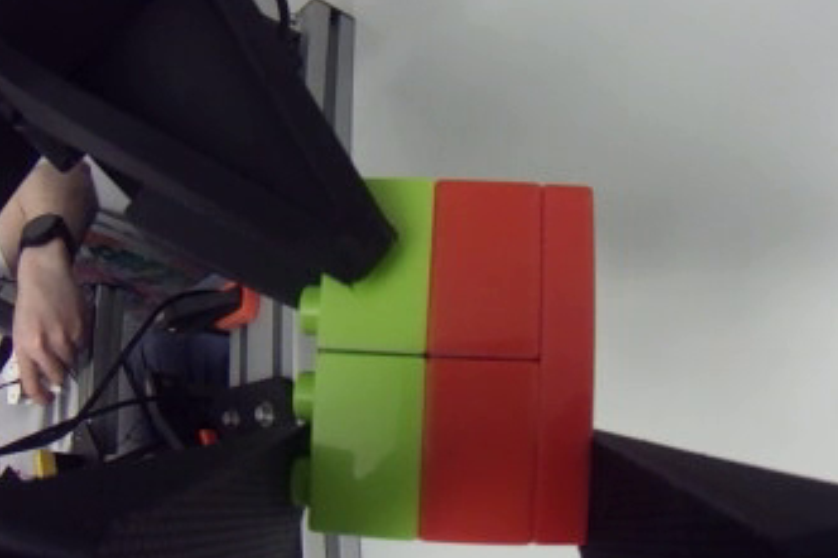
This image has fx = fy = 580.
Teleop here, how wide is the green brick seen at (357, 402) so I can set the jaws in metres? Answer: Around 0.021 m across.
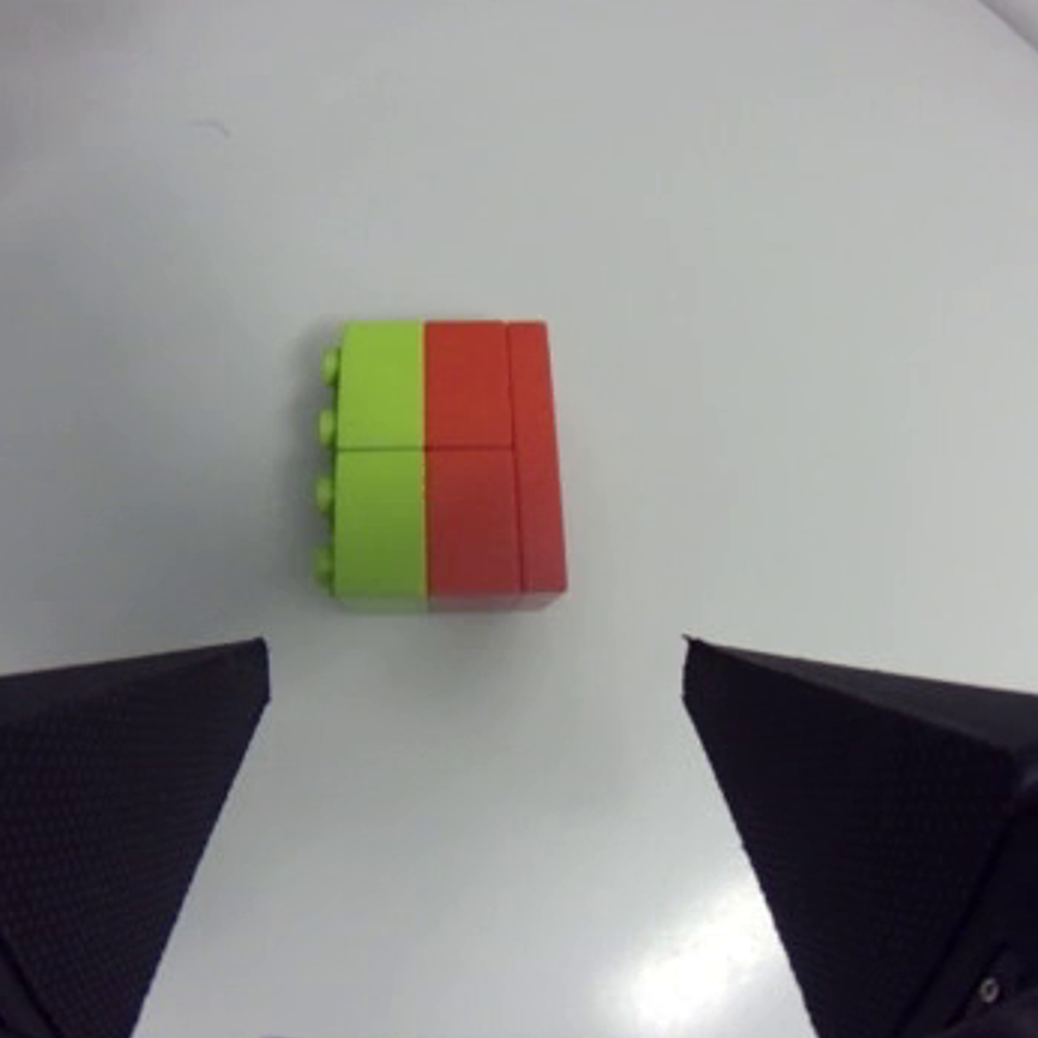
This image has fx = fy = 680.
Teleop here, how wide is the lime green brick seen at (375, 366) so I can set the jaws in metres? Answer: Around 0.019 m across.
